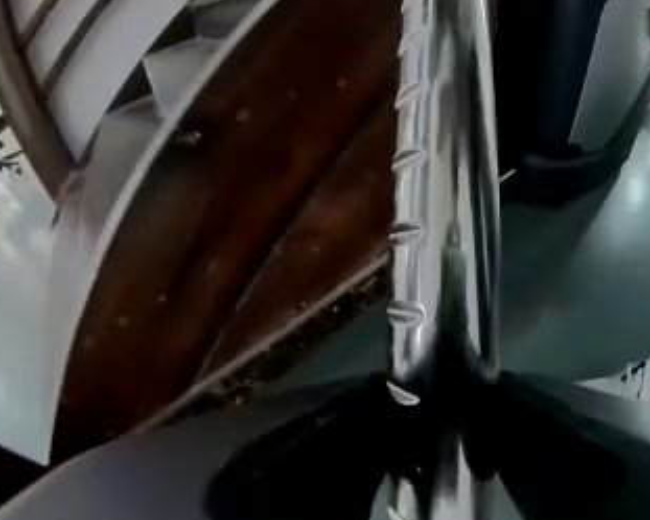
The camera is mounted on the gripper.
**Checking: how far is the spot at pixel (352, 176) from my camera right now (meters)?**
0.454

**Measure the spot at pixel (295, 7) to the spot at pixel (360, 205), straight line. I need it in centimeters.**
29.3

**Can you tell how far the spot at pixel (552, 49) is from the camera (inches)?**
15.9

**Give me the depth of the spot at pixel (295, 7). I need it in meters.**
0.286

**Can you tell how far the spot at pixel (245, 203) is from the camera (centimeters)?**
39.9

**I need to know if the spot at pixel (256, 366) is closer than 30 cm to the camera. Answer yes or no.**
no

